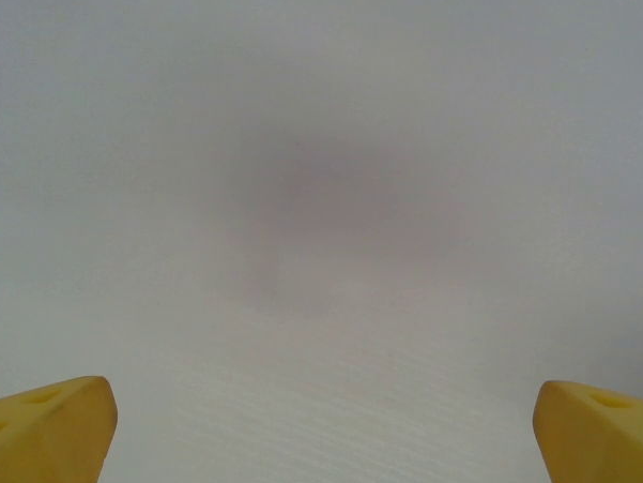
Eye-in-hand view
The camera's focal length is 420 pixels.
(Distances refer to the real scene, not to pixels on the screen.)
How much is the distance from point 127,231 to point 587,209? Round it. 25 cm
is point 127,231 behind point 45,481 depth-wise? Yes
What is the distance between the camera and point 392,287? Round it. 22 cm
